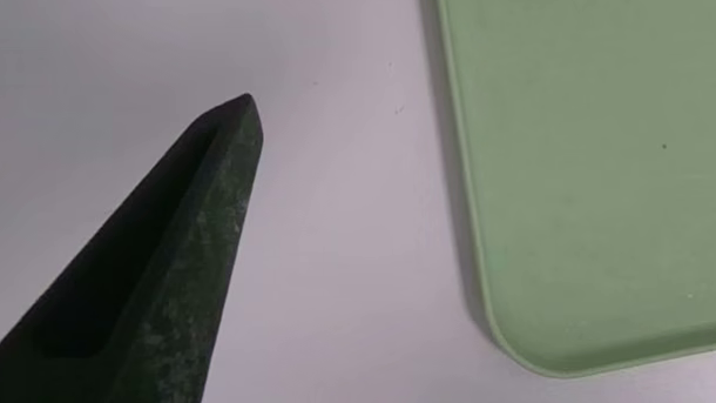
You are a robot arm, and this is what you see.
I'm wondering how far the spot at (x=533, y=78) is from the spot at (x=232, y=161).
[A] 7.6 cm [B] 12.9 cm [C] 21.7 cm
C
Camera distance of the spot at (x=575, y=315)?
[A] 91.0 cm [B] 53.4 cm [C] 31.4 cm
C
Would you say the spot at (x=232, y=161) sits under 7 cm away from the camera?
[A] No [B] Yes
A
